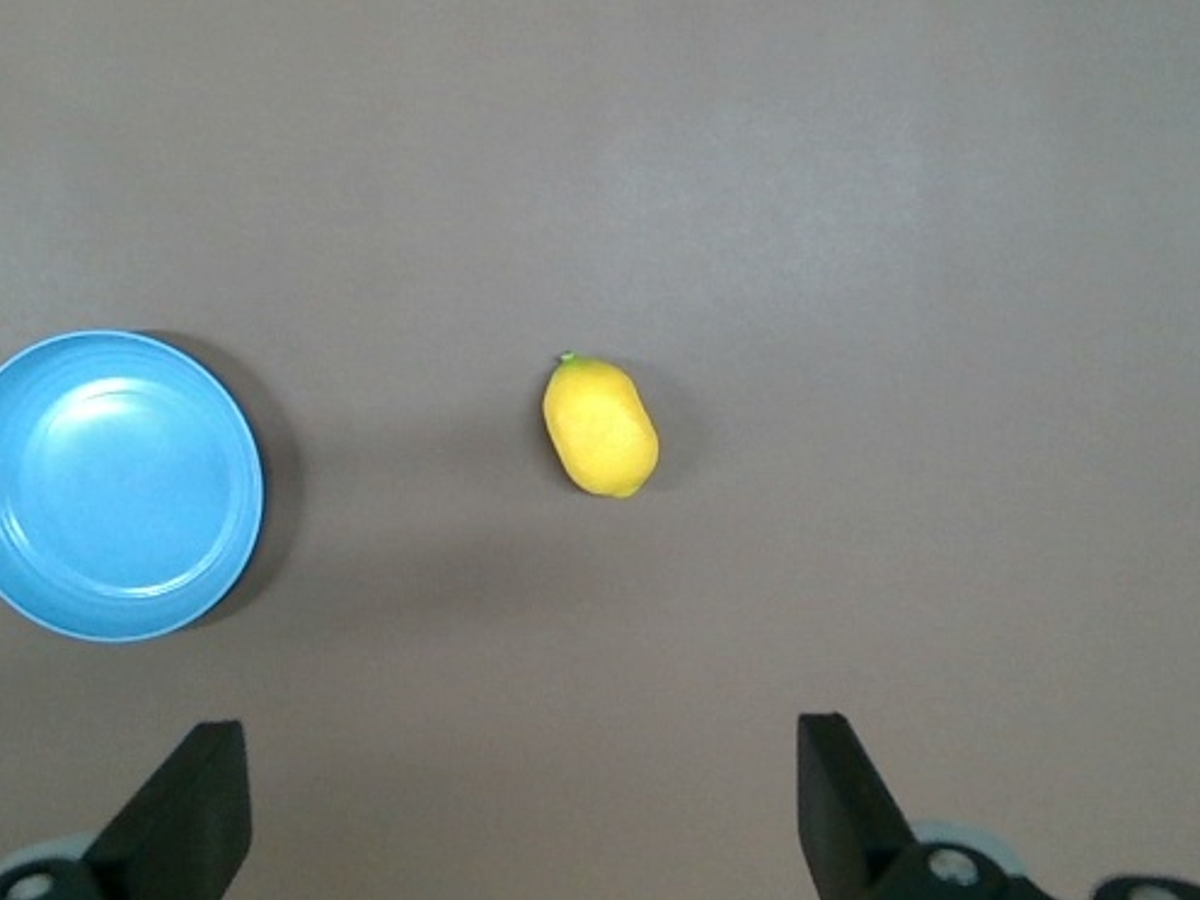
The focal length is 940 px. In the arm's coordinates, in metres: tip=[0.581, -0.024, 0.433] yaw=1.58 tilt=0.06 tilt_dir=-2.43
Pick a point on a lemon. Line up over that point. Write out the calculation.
Lemon: at (593, 410)
Spot straight below the gripper: (587, 448)
Offset right in the image ≈ 0.003 m
Offset up in the image ≈ 0.023 m
Image right, in the arm's axes = (cos(yaw), sin(yaw)) = (cos(1.58), sin(1.58)) = (-0.009, 1.000)
Image up, in the arm's axes = (-sin(yaw), cos(yaw)) = (-1.000, -0.009)
Move = offset right × image right + offset up × image up = 0.003 × (-0.009, 1.000) + 0.023 × (-1.000, -0.009) = (-0.023, 0.003) m
New position = tip + move = (0.581, -0.024) + (-0.023, 0.003) = (0.558, -0.021) m
Length of the move = √((-0.023)² + 0.003²) = 0.023 m
Already lined up (within 0.02 m)? 0.023 ≥ 0.02, so no
